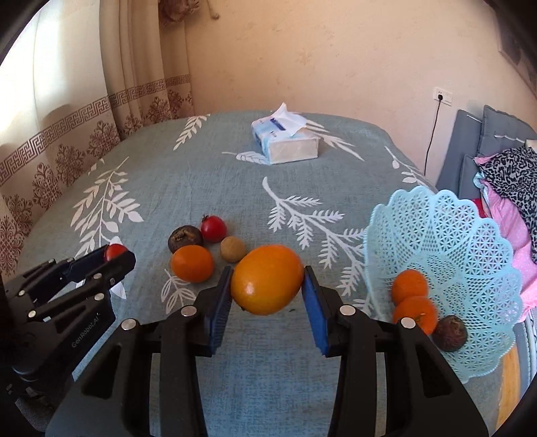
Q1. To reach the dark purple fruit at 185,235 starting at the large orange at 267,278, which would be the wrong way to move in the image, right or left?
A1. Right

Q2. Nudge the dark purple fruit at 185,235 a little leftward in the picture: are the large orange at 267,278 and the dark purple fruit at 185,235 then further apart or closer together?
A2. Further apart

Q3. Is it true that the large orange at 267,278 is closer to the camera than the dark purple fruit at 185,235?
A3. Yes

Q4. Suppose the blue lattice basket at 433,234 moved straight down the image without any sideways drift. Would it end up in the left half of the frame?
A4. No

